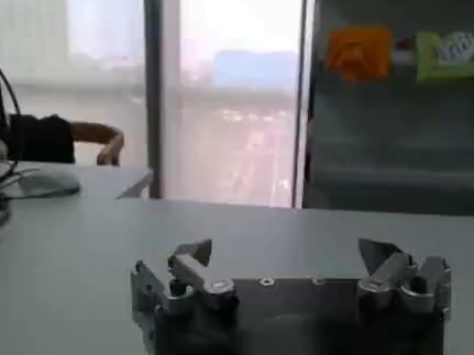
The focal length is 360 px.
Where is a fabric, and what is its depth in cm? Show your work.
Pixel: (360, 46)
Edge pixels: (328, 54), (390, 54)
Size in the image = 390 - 328 = 62 px
True size ≈ 18.1 cm
Distance = focal length * true size / size in the image = 360 * 18.1 / 62 = 105.1 cm
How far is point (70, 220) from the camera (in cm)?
52.3
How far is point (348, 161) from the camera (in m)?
1.234
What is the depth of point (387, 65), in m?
1.051
